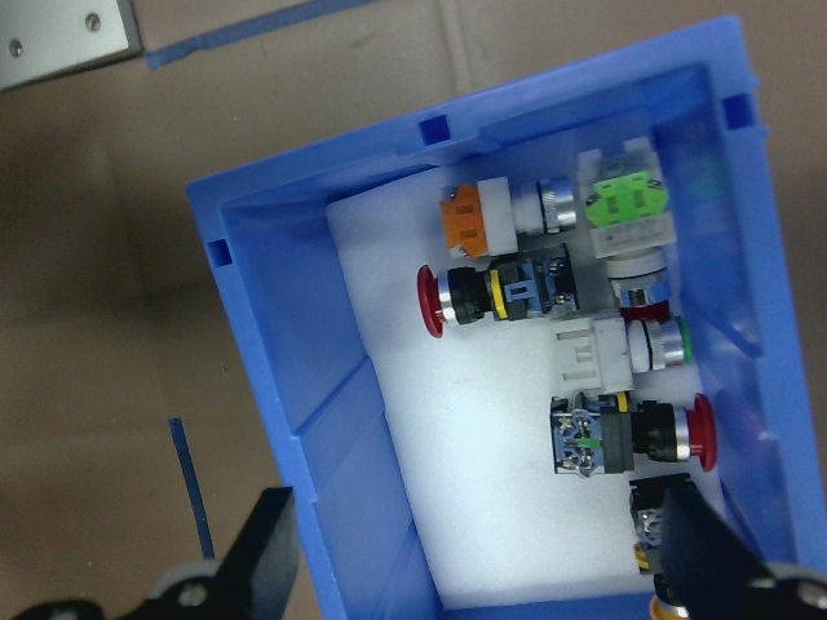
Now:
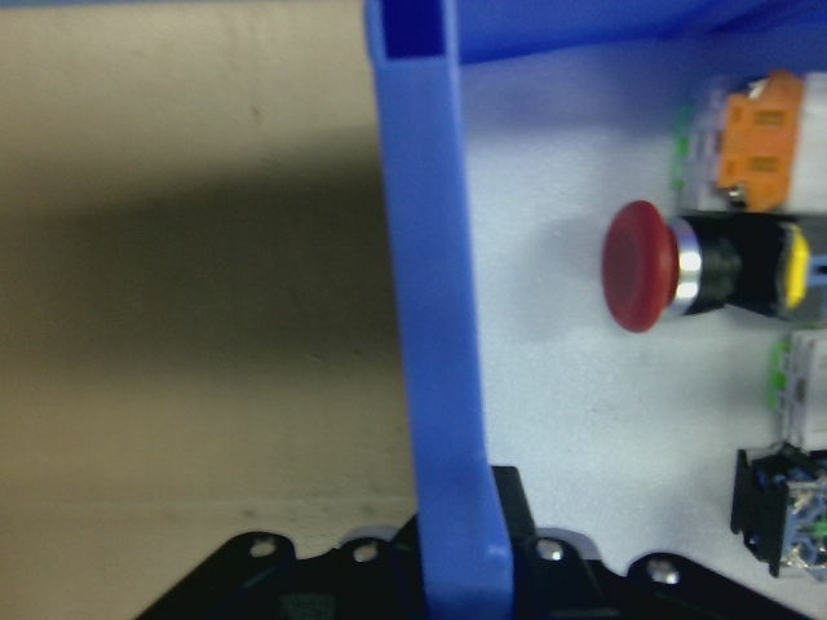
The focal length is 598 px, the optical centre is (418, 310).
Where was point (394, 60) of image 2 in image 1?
moved
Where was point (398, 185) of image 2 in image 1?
moved
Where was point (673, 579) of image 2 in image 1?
on the gripper
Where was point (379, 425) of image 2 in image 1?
out of view
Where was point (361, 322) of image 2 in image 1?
out of view
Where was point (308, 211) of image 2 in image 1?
out of view
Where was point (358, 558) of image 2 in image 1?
on the gripper
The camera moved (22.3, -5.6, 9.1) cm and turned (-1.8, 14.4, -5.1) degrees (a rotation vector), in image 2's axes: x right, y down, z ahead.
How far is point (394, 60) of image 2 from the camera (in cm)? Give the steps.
In image 1: it moved, so can't triangulate
Depth ~ 7.5 cm
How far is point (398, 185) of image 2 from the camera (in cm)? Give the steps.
In image 1: it moved, so can't triangulate
Depth ~ 7.8 cm
